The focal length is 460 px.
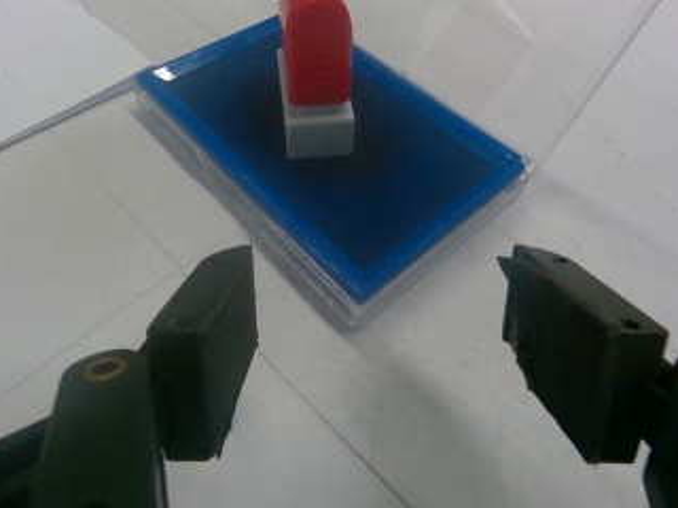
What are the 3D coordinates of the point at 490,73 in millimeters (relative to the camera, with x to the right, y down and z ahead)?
(72, -86, 217)

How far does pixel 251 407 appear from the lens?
0.132 meters

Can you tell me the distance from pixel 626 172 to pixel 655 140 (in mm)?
27

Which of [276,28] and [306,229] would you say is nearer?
[306,229]

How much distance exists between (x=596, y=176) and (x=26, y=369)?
8.29 inches

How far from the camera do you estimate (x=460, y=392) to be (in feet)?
0.445

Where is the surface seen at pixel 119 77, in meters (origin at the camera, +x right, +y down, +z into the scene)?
(-0.098, -0.079, 0.205)

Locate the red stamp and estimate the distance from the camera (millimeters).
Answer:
(316, 64), 136 millimeters

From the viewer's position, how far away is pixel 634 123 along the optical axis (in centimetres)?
20.2

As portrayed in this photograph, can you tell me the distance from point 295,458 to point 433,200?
9.0 cm

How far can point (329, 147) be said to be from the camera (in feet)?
0.524

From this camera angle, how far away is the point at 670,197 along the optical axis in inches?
7.07

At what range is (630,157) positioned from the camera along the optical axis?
0.190m

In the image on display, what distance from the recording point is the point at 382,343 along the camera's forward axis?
0.143 m

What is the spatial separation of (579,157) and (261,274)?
13.8 cm

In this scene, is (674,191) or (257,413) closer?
(257,413)

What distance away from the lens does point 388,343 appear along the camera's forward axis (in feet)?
0.469
